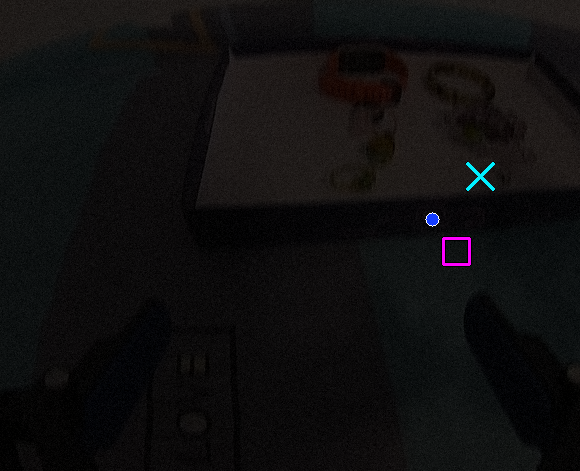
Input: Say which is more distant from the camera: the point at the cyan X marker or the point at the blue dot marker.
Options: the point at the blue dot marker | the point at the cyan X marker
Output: the point at the cyan X marker
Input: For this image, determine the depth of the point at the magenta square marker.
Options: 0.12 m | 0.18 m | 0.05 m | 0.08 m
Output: 0.18 m
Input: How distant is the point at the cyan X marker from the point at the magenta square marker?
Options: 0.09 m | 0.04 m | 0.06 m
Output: 0.06 m
